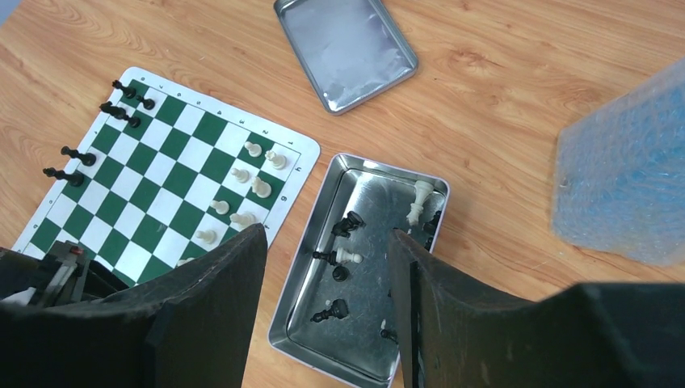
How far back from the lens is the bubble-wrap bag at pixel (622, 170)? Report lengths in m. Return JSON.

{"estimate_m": 0.218}

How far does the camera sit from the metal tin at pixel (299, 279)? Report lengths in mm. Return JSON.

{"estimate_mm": 342}

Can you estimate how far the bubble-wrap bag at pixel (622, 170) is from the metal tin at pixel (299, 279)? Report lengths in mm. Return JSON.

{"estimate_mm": 271}

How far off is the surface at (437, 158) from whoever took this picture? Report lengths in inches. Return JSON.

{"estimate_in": 14.3}

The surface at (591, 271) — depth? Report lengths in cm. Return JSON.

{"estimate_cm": 30.5}

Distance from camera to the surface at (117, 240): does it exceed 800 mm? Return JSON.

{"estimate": false}

